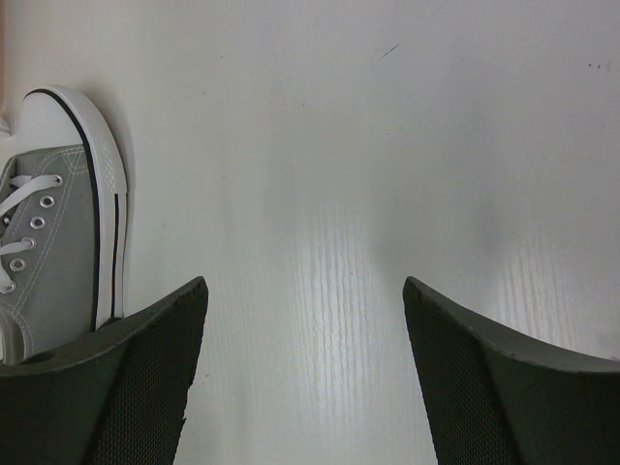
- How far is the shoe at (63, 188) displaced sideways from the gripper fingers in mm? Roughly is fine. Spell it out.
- left by one hundred seventy-nine millimetres
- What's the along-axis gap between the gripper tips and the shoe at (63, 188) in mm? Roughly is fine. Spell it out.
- one hundred twenty-seven millimetres
